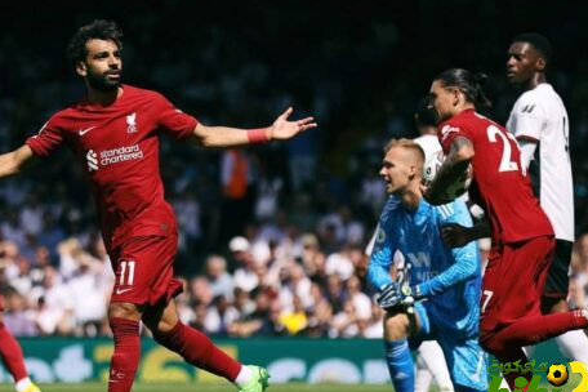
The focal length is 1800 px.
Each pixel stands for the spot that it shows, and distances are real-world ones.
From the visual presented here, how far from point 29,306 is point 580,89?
9.13 meters

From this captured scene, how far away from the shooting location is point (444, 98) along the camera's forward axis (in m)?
11.0

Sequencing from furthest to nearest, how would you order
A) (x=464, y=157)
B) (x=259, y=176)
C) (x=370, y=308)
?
1. (x=259, y=176)
2. (x=370, y=308)
3. (x=464, y=157)

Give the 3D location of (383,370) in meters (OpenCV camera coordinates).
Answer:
(1.16, 2.25, 23.17)

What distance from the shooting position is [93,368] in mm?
23819

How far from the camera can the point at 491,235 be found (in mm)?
10768

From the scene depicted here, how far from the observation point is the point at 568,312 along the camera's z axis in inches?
415

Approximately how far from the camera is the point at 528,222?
10701 millimetres

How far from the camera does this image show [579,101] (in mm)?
27788

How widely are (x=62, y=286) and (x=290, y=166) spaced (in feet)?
16.6

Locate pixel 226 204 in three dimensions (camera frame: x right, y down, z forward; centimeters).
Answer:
(-109, 13, 2883)

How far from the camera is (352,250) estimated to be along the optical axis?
1009 inches

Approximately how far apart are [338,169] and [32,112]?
227 inches

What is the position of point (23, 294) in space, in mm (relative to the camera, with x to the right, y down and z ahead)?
(-3895, 1422, 25835)

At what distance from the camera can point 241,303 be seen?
2504 centimetres

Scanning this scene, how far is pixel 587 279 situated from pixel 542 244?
12.3m

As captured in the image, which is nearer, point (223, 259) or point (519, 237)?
point (519, 237)

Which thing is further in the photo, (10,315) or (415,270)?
(10,315)

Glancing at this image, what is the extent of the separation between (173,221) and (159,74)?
70.2 ft

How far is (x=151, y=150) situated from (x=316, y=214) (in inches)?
661

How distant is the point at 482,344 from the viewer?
10.7 meters

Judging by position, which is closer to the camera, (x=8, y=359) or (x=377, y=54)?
(x=8, y=359)

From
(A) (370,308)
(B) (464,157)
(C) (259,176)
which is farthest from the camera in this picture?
(C) (259,176)
